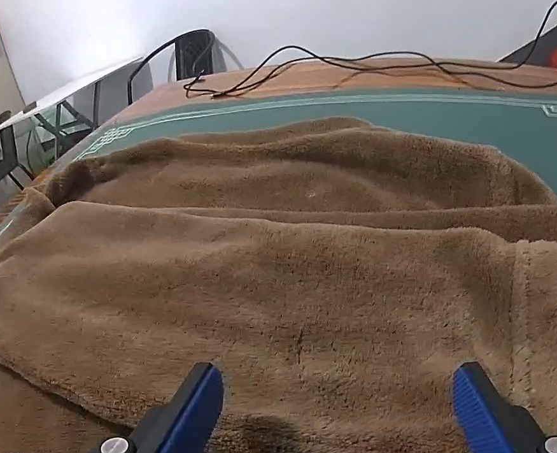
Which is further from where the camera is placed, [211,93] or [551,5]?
[551,5]

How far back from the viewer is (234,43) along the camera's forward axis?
2033mm

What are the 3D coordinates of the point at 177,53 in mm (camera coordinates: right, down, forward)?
(-615, -1011, 2083)

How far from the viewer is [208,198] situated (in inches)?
12.27

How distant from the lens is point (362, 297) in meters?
0.17

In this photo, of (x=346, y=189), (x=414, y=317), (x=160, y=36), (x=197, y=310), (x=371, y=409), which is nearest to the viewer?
(x=371, y=409)

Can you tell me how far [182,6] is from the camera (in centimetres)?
197.2

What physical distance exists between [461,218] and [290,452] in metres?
0.15

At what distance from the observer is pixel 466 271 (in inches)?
6.23

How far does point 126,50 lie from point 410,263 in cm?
261.9

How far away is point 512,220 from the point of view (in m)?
0.19

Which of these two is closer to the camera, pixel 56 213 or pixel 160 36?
pixel 56 213

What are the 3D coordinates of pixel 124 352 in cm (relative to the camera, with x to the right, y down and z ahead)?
(-7.7, 5.9, 17.5)

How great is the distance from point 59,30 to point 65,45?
0.13 meters

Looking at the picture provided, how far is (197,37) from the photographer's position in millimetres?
2001

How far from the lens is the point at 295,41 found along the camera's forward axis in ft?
6.32

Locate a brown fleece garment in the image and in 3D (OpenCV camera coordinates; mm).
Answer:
(331,274), at (25, 23, 183)

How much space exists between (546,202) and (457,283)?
98mm

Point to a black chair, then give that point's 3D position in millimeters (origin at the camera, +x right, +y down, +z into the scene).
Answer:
[191,55], at (-518, -973, 2044)
